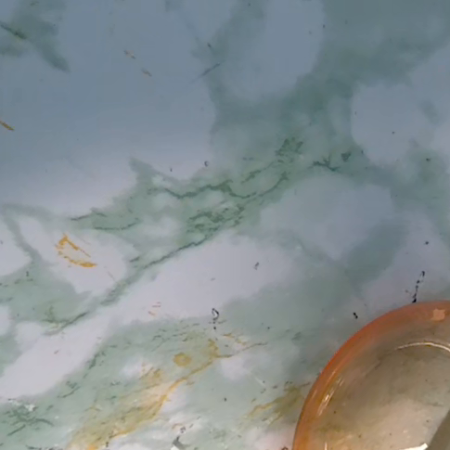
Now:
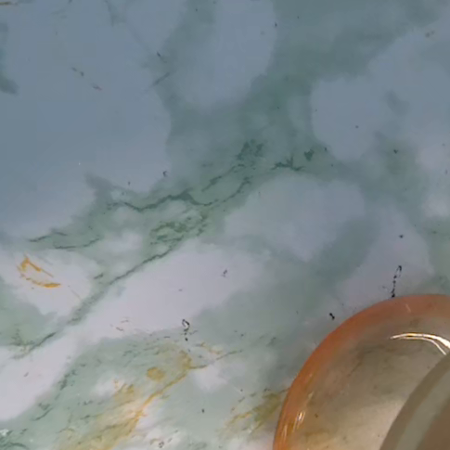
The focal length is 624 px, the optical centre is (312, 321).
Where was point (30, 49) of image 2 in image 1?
[84, 28]
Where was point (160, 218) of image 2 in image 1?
[199, 207]
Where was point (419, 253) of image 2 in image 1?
[442, 261]
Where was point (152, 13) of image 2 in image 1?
[206, 3]
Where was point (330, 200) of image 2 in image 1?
[363, 202]
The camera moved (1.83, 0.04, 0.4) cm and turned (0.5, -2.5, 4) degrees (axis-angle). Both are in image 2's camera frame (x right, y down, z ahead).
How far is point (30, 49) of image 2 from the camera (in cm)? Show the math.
Match in image 1: (84, 28)
Lens distortion: small, but non-square pixels can throw off triangulation
Depth by eye ≈ 18.0 cm
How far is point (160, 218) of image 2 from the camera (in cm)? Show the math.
Match in image 1: (199, 207)
Lens distortion: small, but non-square pixels can throw off triangulation
Depth by eye ≈ 19.6 cm
